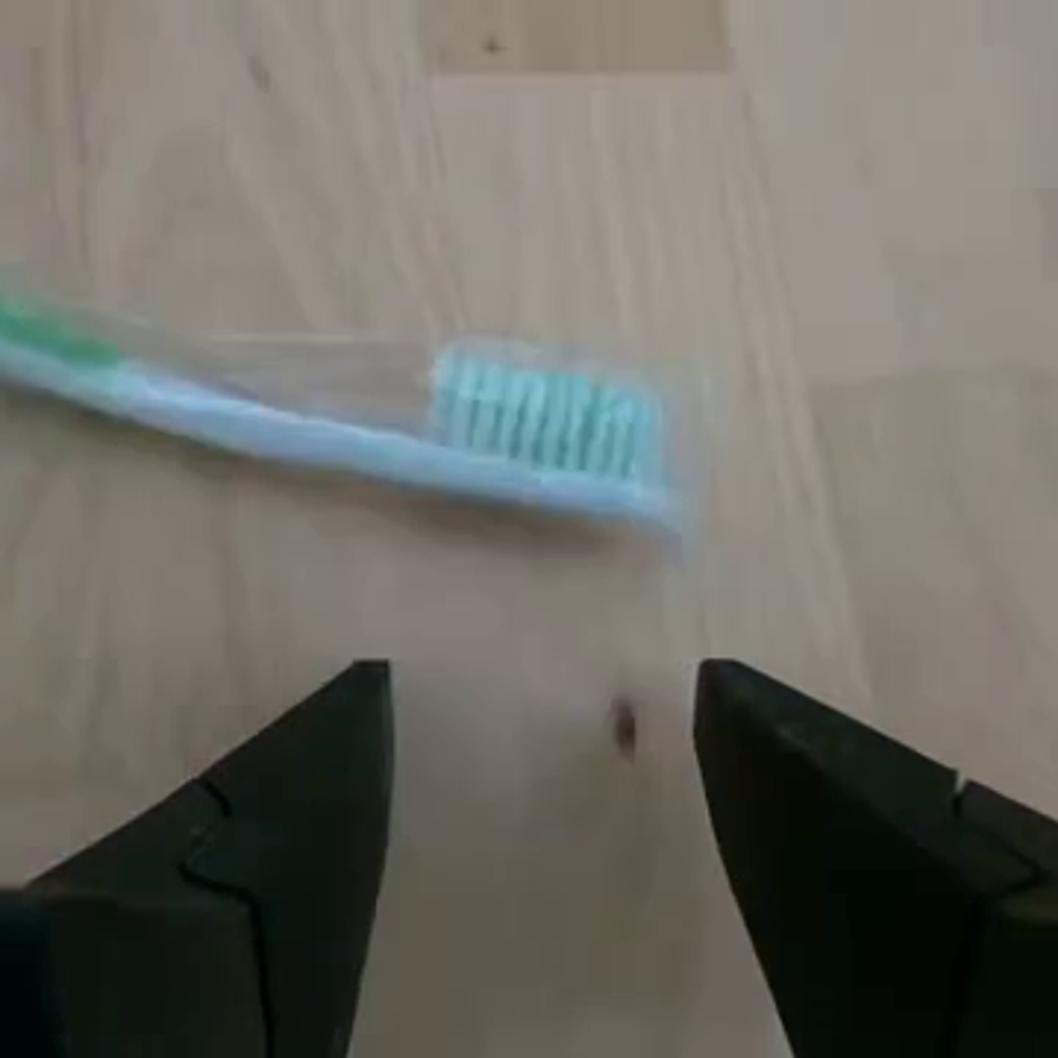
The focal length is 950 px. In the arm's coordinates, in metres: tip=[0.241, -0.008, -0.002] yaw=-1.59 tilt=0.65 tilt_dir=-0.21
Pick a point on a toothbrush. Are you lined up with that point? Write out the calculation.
Toothbrush: pixel (542, 439)
Spot straight below the gripper: (534, 700)
Error right in the image: about 0.000 m
Error up in the image: about 0.031 m
Image right, in the arm's axes = (cos(yaw), sin(yaw)) = (cos(-1.59), sin(-1.59)) = (-0.019, -1.000)
Image up, in the arm's axes = (-sin(yaw), cos(yaw)) = (1.000, -0.019)
Move = error right * image right + error up * image up = 0.000 * (-0.019, -1.000) + 0.031 * (1.000, -0.019) = (0.031, -0.001) m
Target = tip + move = (0.241, -0.008) + (0.031, -0.001) = (0.272, -0.009) m
Length of the move = sqrt(0.031^2 + (-0.001)^2) = 0.031 m
Lined up (within 0.02 m)? 0.031 >= 0.02, so no
